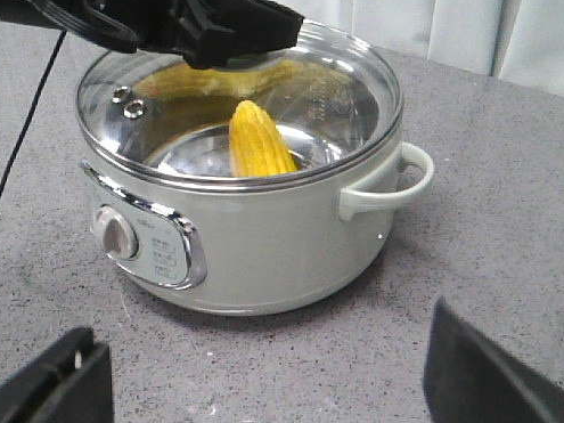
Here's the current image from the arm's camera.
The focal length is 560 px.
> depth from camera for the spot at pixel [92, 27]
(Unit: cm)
~27.8 centimeters.
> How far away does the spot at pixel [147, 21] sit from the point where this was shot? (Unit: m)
~0.318 meters.
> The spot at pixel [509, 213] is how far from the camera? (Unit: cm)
~52.1 centimeters.
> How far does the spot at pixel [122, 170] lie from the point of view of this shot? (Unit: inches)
~13.8 inches.
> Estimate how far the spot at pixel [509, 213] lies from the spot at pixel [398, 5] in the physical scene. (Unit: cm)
~34.6 centimeters.
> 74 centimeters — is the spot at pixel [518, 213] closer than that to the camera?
Yes.
